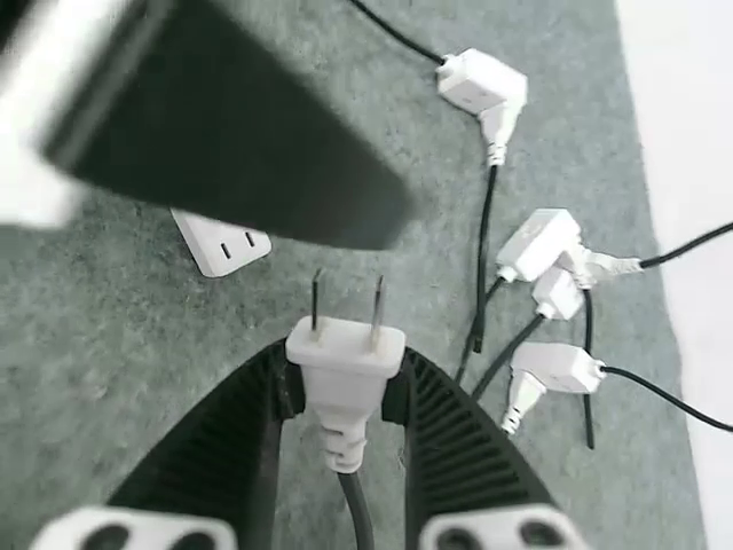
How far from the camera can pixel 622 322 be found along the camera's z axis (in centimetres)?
41.5

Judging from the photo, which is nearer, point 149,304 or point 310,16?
point 149,304

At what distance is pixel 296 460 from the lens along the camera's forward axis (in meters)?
0.262

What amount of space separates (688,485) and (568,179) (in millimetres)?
311

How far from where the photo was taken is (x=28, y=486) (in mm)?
200

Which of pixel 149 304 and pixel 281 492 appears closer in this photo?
pixel 149 304

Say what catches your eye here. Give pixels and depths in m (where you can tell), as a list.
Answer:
- white two-prong plug [345,384]: 0.118 m
- white socket [223,243]: 0.225 m
- prongs [377,307]

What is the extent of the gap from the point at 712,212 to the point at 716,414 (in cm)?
17.8

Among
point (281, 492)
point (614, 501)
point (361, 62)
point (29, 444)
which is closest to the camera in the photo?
point (29, 444)

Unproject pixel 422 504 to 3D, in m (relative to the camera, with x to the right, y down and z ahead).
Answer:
(0.007, 0.037, 0.083)

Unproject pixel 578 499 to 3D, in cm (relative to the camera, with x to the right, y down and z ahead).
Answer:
(14.9, 16.5, 38.3)

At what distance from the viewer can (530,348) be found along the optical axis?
1.113ft

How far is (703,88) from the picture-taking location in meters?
0.392

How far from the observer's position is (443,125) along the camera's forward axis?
0.319 metres

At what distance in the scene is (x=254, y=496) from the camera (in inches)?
3.24

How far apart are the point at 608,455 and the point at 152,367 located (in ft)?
1.132

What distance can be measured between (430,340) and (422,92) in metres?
0.149

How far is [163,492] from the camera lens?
79mm
